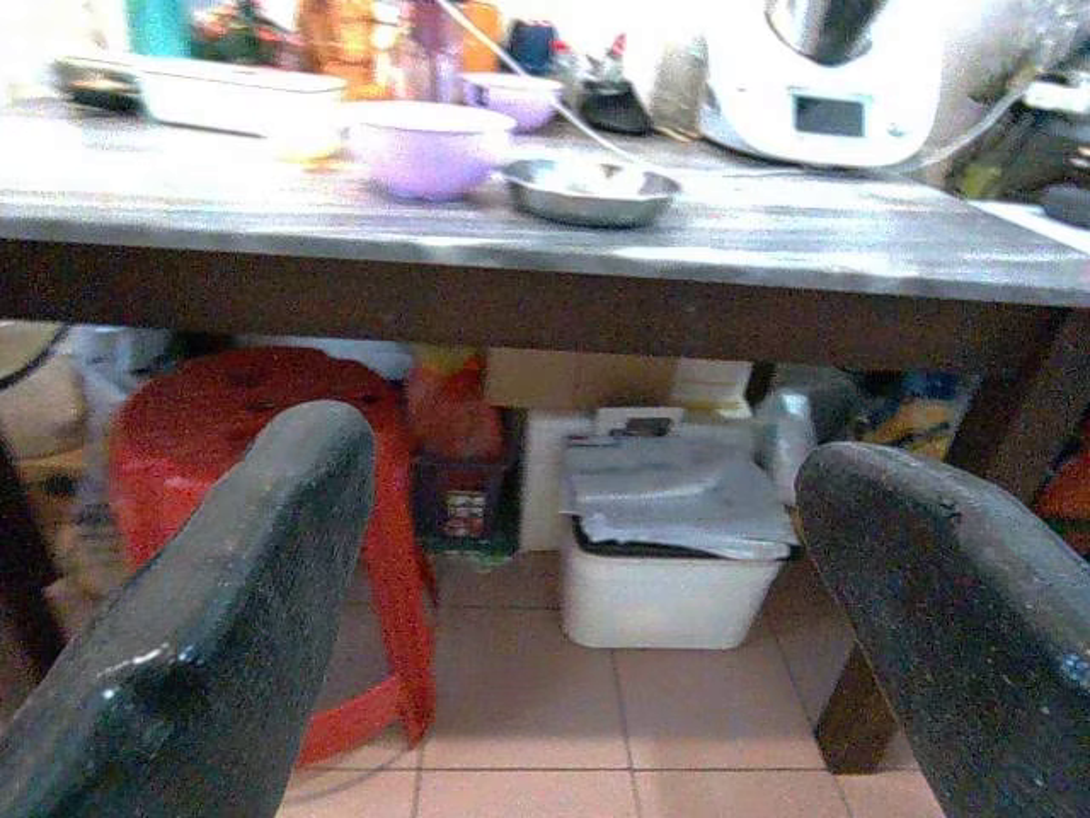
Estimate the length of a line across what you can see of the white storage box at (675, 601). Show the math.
Physical size ≈ 30.2 cm
Endpoints: (562, 583), (755, 615)
Apparent size = √((755 − 562)² + (615 − 583)²) = 196 px
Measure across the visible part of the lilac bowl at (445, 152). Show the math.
Physical size ≈ 12.2 cm
Endpoints: (353, 143), (503, 158)
Apparent size = √((503 − 353)² + (158 − 143)²) = 151 px
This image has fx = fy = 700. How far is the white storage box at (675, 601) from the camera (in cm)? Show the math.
Distance from the camera = focal length × physical size / apparent size = 700 × 30.2 / 196 = 107.9 cm
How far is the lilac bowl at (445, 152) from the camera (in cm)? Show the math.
Distance from the camera = focal length × physical size / apparent size = 700 × 12.2 / 151 = 56.6 cm
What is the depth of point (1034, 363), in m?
0.60
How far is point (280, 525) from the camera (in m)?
0.07
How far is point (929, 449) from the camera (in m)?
0.94
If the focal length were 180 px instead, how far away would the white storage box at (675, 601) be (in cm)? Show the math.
Distance from the camera = focal length × physical size / apparent size = 180 × 30.2 / 196 = 27.7 cm
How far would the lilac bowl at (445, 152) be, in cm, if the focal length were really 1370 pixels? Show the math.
Distance from the camera = focal length × physical size / apparent size = 1370 × 12.2 / 151 = 110.7 cm
